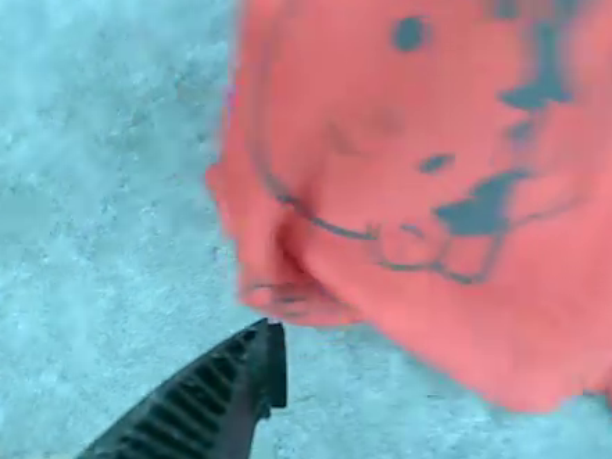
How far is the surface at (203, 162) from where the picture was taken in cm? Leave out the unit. 22.7
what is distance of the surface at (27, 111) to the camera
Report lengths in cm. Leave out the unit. 22.4
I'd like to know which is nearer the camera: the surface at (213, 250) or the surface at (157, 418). surface at (157, 418)
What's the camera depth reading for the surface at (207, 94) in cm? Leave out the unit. 22.1
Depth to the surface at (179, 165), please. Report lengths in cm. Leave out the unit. 22.8
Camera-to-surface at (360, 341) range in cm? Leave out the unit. 24.7
